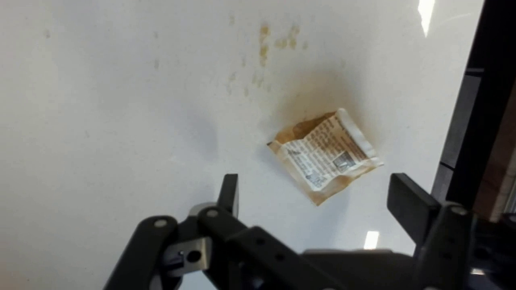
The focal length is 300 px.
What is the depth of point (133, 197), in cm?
18.3
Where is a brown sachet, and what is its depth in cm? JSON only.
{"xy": [324, 156], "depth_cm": 16.8}
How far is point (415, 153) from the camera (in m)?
0.18
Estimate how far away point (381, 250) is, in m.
0.10
